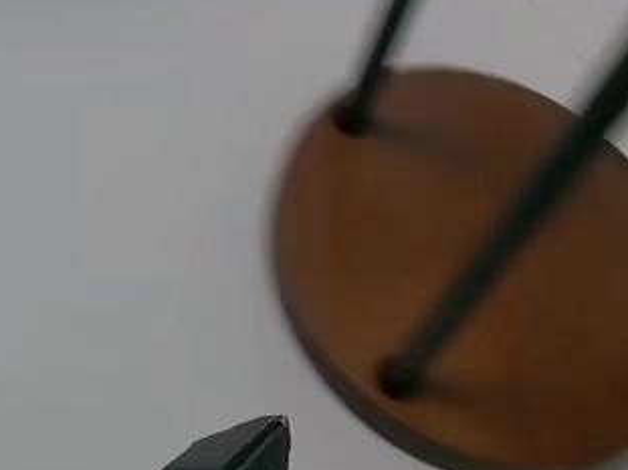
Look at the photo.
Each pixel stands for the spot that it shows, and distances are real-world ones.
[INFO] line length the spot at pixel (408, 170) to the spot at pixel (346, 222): 23 mm.
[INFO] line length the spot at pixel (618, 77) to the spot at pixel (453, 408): 82 mm.
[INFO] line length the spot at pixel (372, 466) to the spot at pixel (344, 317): 31 mm.
